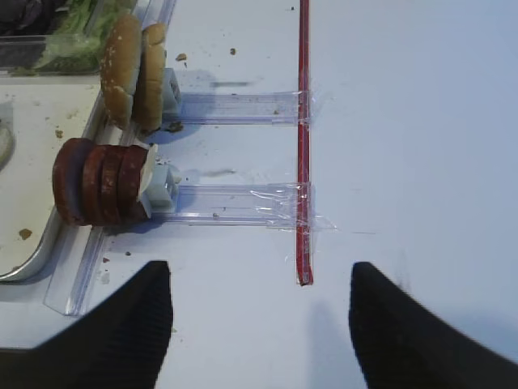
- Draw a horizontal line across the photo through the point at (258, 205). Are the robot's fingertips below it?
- Yes.
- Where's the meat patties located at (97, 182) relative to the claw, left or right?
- Left.
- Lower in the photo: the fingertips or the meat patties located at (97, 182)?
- The fingertips.
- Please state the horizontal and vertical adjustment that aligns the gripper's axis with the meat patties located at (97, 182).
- 106 mm left; 21 mm down.
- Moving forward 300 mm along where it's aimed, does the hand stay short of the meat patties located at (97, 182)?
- No.
